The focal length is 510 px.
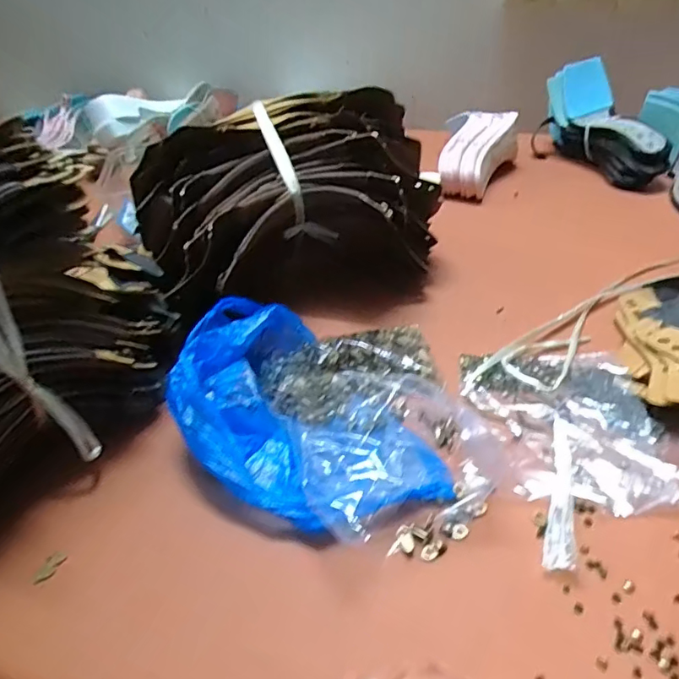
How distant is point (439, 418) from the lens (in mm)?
424

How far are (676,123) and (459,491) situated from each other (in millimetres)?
636

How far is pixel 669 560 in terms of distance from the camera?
0.326 meters

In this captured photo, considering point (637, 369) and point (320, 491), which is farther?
point (637, 369)

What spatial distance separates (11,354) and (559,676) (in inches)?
16.23

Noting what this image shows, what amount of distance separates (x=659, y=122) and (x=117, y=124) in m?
0.931

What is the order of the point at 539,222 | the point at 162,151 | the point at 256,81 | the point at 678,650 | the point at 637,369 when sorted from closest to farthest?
the point at 678,650 < the point at 637,369 < the point at 162,151 < the point at 539,222 < the point at 256,81

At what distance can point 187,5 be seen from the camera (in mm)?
1051

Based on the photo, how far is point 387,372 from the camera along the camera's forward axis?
18.20 inches

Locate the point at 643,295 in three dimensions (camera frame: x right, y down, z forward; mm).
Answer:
(303, -44, 509)

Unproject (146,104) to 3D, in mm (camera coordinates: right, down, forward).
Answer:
(-392, -477, 1027)

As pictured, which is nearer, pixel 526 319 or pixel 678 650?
pixel 678 650

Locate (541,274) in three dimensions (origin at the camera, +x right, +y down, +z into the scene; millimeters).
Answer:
(246, -79, 618)

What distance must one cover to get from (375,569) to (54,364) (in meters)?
0.279

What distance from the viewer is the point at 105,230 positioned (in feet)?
2.757

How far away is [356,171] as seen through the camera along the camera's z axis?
517mm

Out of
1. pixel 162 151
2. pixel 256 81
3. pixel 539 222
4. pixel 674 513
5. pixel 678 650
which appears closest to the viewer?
pixel 678 650

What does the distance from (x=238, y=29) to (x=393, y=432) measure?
3.503 ft

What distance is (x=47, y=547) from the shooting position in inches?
14.63

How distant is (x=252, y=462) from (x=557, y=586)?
8.68 inches

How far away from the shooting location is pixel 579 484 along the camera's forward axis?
364 mm

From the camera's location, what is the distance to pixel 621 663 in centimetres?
28.5

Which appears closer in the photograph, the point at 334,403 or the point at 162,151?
the point at 334,403
